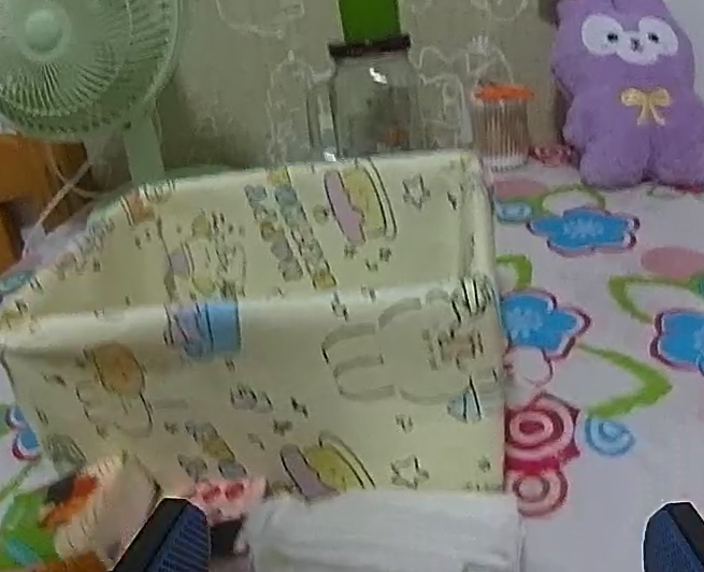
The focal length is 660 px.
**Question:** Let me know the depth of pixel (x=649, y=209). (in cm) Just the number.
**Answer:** 48.5

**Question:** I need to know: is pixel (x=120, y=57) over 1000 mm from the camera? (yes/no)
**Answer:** No.

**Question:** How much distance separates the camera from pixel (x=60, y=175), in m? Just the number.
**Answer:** 0.736

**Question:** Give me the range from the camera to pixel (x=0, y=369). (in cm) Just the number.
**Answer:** 41.7

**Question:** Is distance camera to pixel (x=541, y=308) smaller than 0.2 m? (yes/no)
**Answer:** No.

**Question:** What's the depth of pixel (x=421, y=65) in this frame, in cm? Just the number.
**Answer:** 66.8

